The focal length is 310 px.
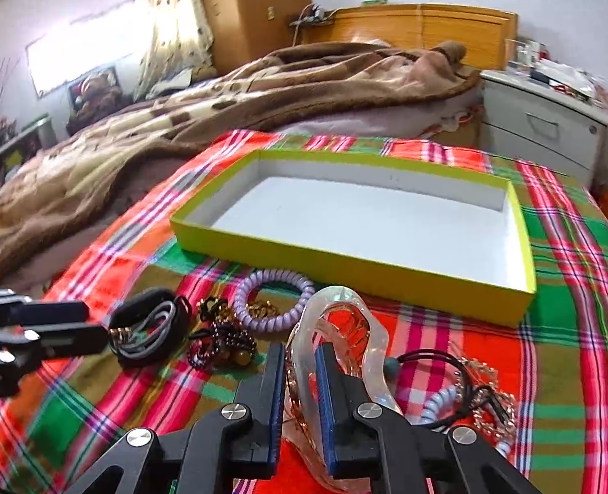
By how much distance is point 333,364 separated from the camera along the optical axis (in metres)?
0.096

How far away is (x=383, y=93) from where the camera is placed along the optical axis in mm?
649

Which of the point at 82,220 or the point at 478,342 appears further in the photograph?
the point at 82,220

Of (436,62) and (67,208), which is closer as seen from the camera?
(67,208)

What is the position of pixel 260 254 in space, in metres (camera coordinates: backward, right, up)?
(-0.212, -0.030, -0.005)

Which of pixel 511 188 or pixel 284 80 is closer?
pixel 511 188

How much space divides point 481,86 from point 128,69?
2.366 meters

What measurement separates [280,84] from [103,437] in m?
1.118

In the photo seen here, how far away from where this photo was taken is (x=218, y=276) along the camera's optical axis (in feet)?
0.743

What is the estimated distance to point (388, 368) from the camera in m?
0.144

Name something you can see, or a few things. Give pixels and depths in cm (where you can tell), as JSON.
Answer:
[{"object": "yellow tray", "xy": [348, 269], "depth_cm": 18.4}, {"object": "plaid cloth", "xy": [589, 348]}]

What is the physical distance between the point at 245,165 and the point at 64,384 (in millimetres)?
276

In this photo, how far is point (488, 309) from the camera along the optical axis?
0.158m

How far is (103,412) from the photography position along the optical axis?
14.1 centimetres

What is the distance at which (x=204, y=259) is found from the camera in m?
0.246

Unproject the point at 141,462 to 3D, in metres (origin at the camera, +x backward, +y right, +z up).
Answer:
(-0.048, -0.036, -0.046)

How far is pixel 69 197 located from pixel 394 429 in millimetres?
793

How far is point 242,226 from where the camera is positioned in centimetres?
27.3
